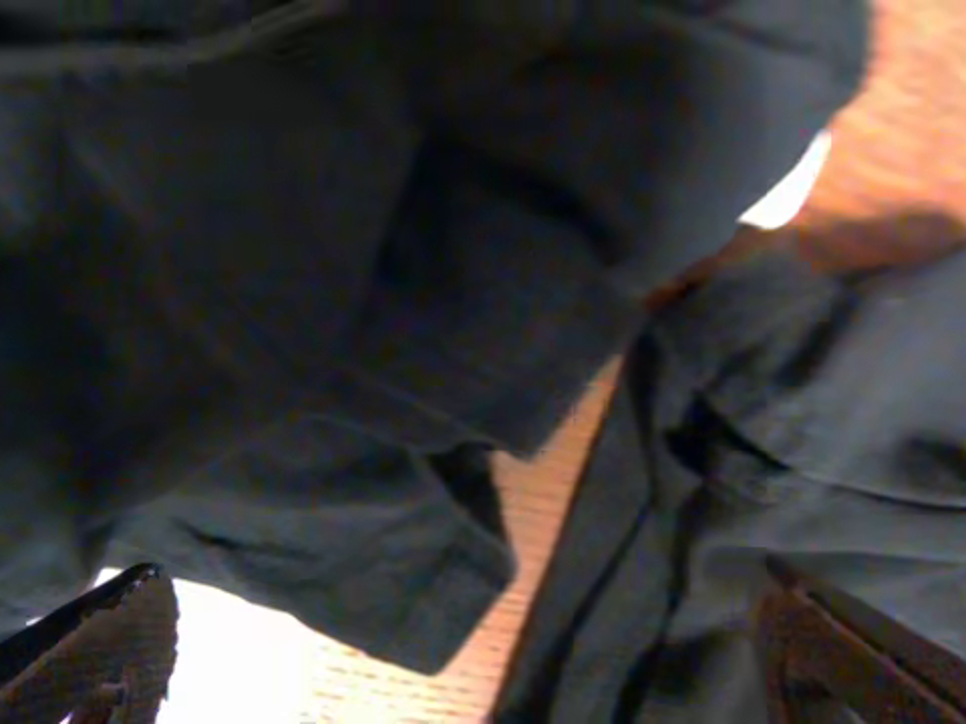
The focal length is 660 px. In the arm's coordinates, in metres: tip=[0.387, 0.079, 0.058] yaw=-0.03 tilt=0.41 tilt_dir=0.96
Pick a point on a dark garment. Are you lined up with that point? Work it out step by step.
Dark garment: at (844, 429)
Spot straight below the gripper: (393, 494)
Gap right in the picture ≈ 0.098 m
Gap up in the picture ≈ 0.014 m
Picture right, in the arm's axes = (cos(yaw), sin(yaw)) = (cos(-0.03), sin(-0.03)) = (1.000, -0.030)
Picture up, in the arm's axes = (-sin(yaw), cos(yaw)) = (0.030, 1.000)
Move = gap right × picture right + gap up × picture up = 0.098 × (1.000, -0.030) + 0.014 × (0.030, 1.000) = (0.098, 0.011) m
Target = tip + move = (0.387, 0.079) + (0.098, 0.011) = (0.485, 0.090) m
Distance to move = √(0.098² + 0.011²) = 0.099 m
Lined up (within 0.02 m)? 0.099 ≥ 0.02, so no
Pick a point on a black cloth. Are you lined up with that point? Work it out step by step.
Black cloth: at (240, 260)
Spot straight below the gripper: (393, 494)
Gap right in the picture ≈ -0.028 m
Gap up in the picture ≈ 0.048 m
Picture right, in the arm's axes = (cos(yaw), sin(yaw)) = (cos(-0.03), sin(-0.03)) = (1.000, -0.030)
Picture up, in the arm's axes = (-sin(yaw), cos(yaw)) = (0.030, 1.000)
Move = gap right × picture right + gap up × picture up = -0.028 × (1.000, -0.030) + 0.048 × (0.030, 1.000) = (-0.027, 0.049) m
Target = tip + move = (0.387, 0.079) + (-0.027, 0.049) = (0.360, 0.128) m
Distance to move = √((-0.027)² + 0.049²) = 0.056 m
Lined up (within 0.02 m)? 0.056 ≥ 0.02, so no
